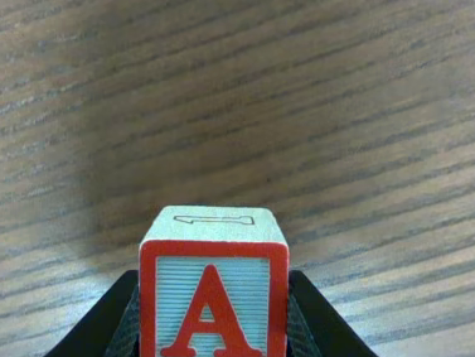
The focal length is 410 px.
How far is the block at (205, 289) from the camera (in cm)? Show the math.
Real size ~ 3.1 cm
Endpoints: (140, 289), (286, 289)
Size in pixels = 286 - 140 = 146 px
Distance from the camera = focal length * real size / size in pixels = 410 * 3.1 / 146 = 8.7 cm
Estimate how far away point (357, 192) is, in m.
0.111
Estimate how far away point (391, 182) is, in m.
0.111
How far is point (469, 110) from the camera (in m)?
0.109
